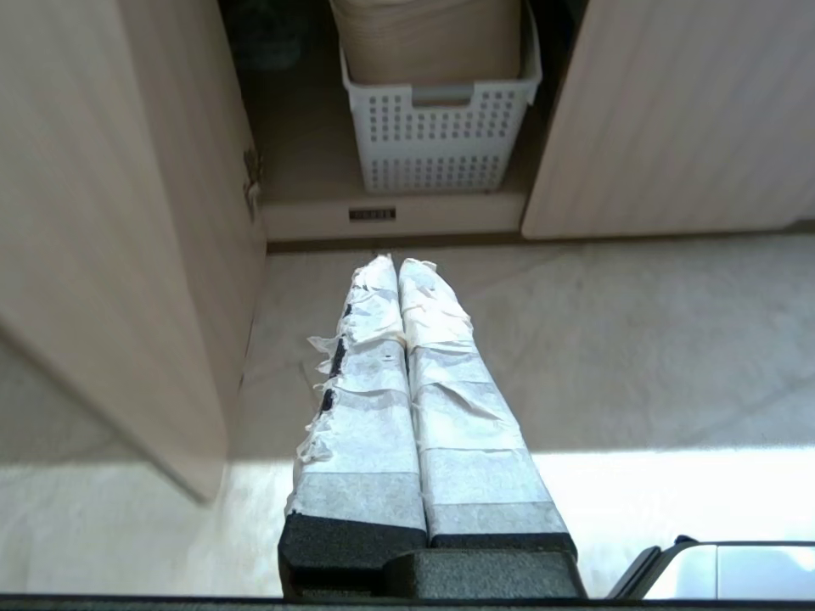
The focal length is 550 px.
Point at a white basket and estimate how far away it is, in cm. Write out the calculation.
Pixel: (435, 147)
Endpoints: (354, 129), (536, 91)
Size in the image = √((536 - 354)² + (129 - 91)²) = 186 px
Actual size ≈ 24.7 cm
Distance = focal length × actual size / size in the image = 550 × 24.7 / 186 = 73.0 cm
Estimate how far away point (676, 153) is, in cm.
71.8
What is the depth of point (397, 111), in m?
0.750
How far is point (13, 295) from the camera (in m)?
0.338
